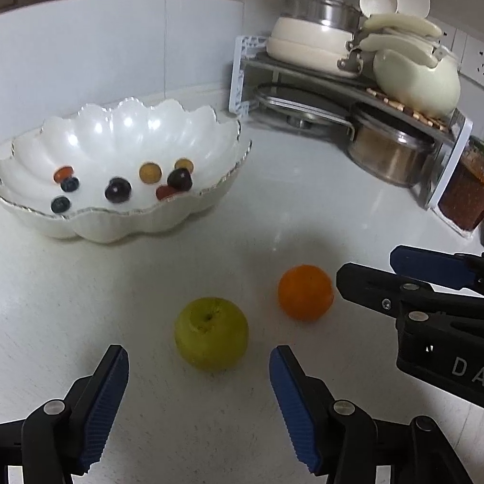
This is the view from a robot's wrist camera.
the green apple at pixel (211, 327) width estimate: 4.6 cm
the green apple at pixel (211, 327) distance to camera: 17.2 cm
depth of the orange at pixel (307, 294): 20.6 cm
the white scalloped bowl at pixel (105, 143) observed depth: 37.3 cm
